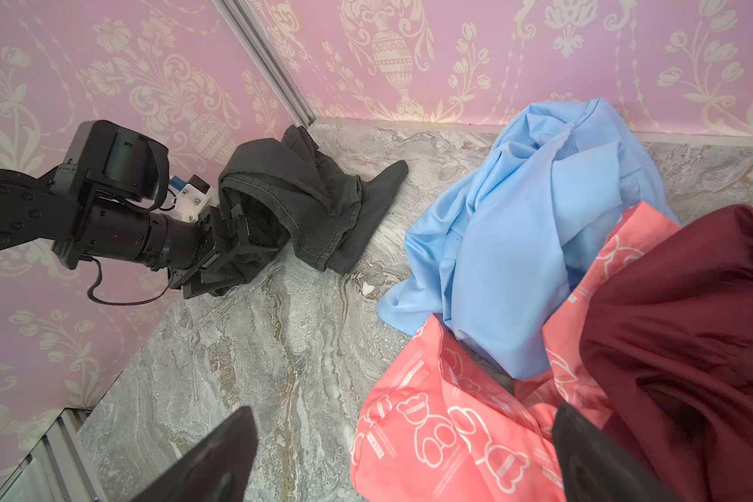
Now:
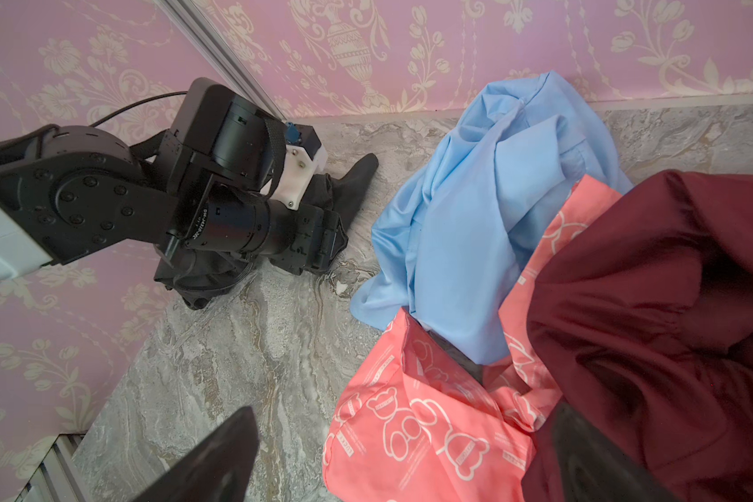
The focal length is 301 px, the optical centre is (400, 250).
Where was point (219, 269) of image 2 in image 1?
[243, 258]
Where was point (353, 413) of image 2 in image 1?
[382, 415]
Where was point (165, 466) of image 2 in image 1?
[175, 451]
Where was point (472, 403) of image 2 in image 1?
[510, 416]
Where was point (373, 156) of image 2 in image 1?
[403, 162]
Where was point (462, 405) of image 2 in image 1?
[502, 417]
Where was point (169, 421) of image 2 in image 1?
[182, 405]
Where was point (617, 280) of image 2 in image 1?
[680, 308]
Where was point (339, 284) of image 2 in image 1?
[366, 285]
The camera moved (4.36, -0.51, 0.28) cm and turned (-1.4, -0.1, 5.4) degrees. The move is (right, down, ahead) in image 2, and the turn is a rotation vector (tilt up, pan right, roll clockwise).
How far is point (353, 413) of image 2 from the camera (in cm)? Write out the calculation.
In image 1: (382, 415)
Lens distortion: small, but non-square pixels can throw off triangulation
Depth by eye ≈ 29.6 cm
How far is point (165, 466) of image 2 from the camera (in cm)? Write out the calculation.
In image 1: (175, 451)
Lens distortion: small, but non-square pixels can throw off triangulation
Depth by eye ≈ 41.6 cm
